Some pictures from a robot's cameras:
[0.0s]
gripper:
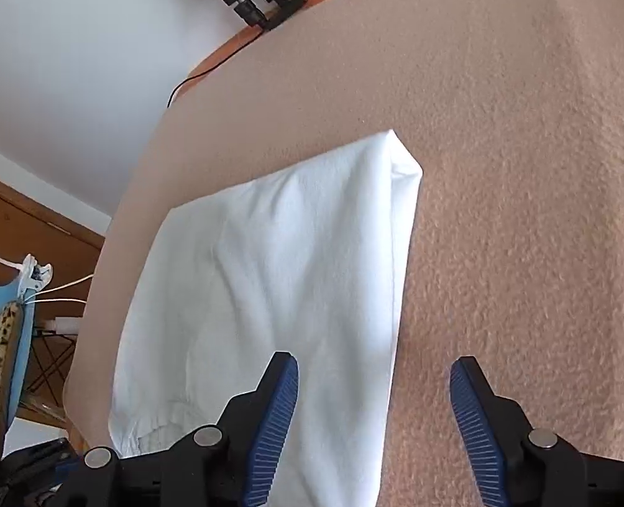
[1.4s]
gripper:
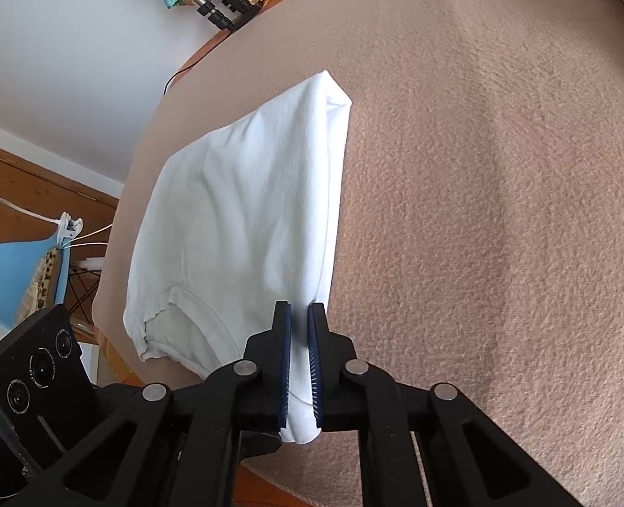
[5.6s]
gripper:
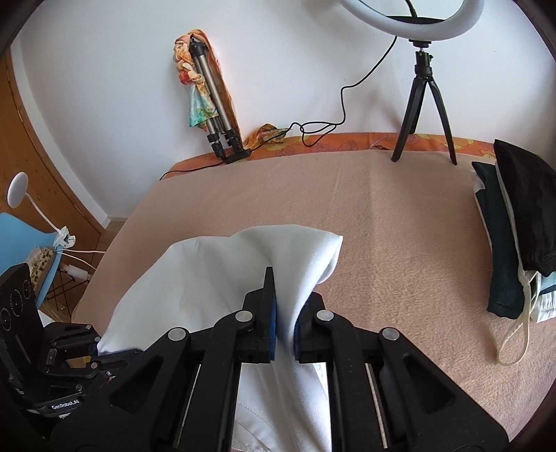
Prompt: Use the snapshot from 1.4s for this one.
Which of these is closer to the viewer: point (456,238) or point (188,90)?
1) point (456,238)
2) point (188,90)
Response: 1

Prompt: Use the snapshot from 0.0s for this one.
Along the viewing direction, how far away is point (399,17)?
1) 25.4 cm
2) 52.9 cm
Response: 1

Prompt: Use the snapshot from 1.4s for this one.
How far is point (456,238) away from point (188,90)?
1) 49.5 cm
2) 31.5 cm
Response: 1

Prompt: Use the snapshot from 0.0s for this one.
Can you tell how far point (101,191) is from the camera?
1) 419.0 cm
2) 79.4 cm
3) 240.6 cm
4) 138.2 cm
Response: 4

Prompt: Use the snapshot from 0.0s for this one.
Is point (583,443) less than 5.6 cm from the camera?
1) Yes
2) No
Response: 2

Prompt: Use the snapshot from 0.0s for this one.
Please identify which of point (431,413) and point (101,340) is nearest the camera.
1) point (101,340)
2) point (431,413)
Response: 2

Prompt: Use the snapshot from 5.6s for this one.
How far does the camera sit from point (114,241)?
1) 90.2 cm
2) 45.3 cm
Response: 2

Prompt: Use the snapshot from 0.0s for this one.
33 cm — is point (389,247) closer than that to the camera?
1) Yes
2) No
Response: 1

